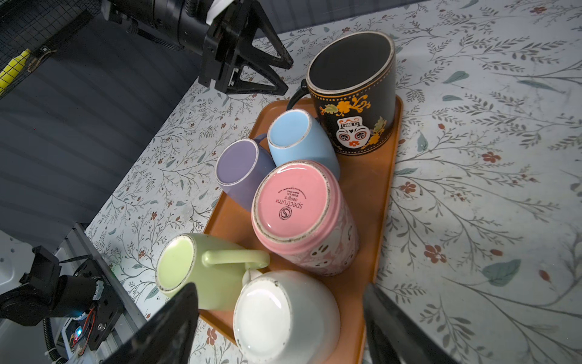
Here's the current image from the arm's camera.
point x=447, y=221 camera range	223 millimetres
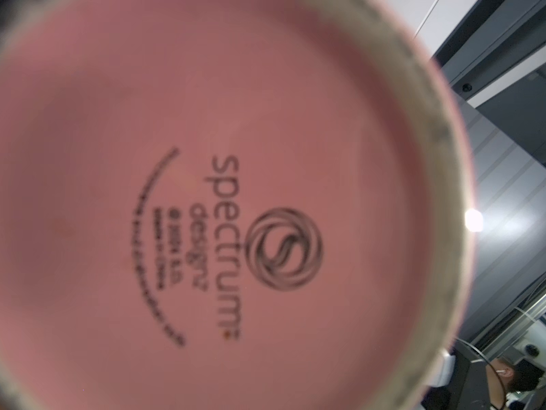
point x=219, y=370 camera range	59 millimetres
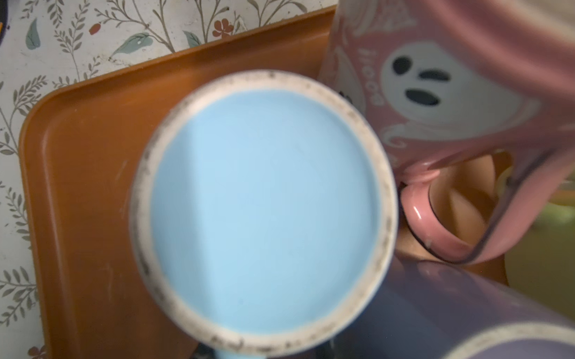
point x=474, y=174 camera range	159 millimetres
